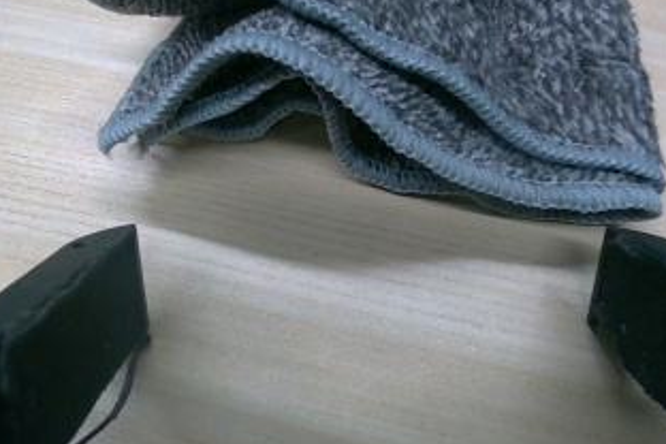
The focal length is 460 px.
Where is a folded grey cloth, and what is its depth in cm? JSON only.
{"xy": [430, 73], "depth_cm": 8.7}
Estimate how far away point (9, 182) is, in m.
0.11
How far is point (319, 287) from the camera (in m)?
0.10
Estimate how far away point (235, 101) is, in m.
0.10
